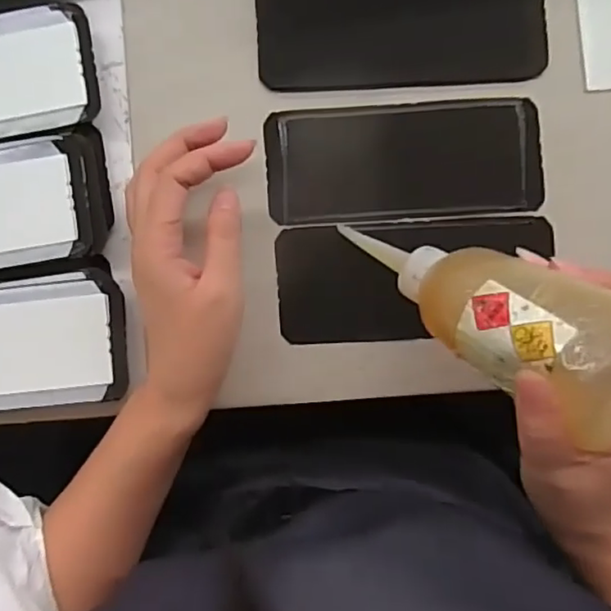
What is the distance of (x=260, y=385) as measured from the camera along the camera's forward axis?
35.7 centimetres

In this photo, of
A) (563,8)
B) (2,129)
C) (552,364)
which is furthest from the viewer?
(563,8)

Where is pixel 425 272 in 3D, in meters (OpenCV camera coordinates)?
(0.059, -0.019, 0.318)

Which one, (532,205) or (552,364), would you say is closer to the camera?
(552,364)

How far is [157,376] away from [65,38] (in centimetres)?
20.6

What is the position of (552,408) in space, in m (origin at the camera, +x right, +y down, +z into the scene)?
(0.099, 0.041, 0.267)

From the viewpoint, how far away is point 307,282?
1.198 ft

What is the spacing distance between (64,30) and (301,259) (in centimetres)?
19.7

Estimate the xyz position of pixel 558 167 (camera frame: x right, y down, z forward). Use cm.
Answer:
(14.8, -8.5, 37.9)

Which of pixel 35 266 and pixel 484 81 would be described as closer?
pixel 35 266

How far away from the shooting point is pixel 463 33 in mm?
377

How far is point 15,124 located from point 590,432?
1.101 ft

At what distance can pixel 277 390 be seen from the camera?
35.9 cm

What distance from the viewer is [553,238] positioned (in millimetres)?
381

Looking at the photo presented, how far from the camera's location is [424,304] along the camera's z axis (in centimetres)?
31.4

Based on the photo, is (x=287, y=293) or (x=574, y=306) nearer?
(x=574, y=306)

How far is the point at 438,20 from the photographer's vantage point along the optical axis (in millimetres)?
376

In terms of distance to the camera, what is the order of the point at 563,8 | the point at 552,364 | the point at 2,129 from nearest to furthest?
1. the point at 552,364
2. the point at 2,129
3. the point at 563,8

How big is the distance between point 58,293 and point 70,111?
0.11 metres

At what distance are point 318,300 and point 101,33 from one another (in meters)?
0.21

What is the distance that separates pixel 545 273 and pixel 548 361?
43 mm

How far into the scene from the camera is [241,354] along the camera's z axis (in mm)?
357

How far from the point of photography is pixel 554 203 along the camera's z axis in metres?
0.38
